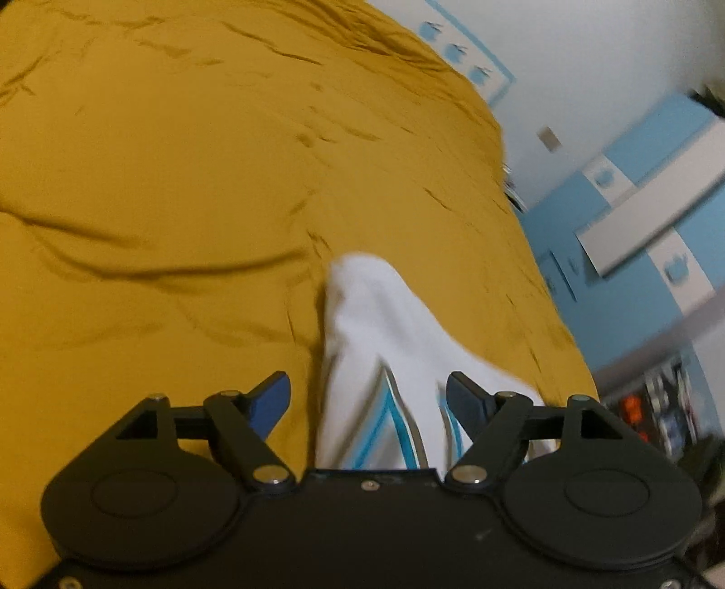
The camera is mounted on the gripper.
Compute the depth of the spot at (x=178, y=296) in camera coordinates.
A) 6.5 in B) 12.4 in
A
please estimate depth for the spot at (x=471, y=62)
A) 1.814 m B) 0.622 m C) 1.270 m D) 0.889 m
C
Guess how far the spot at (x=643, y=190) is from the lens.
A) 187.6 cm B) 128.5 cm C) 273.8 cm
B
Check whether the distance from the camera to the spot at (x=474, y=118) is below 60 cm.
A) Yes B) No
B
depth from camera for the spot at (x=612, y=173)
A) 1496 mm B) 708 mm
A
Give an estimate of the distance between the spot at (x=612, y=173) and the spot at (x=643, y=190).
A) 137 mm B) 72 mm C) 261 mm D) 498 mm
C
